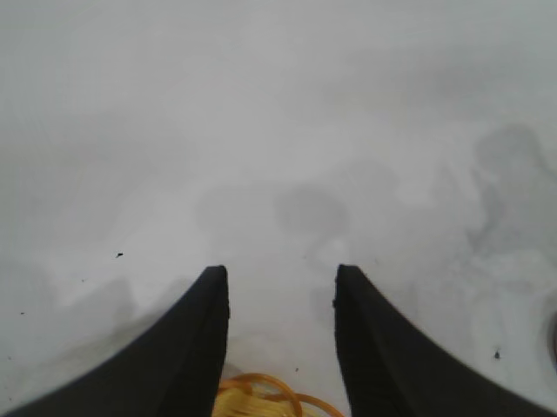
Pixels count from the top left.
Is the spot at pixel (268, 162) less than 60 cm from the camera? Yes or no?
Yes.
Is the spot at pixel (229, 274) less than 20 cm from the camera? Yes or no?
No.
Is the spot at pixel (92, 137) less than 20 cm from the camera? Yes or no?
No.
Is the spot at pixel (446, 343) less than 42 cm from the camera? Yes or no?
Yes.
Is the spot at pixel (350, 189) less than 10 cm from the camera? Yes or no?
No.
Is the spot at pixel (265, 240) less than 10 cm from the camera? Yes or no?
No.
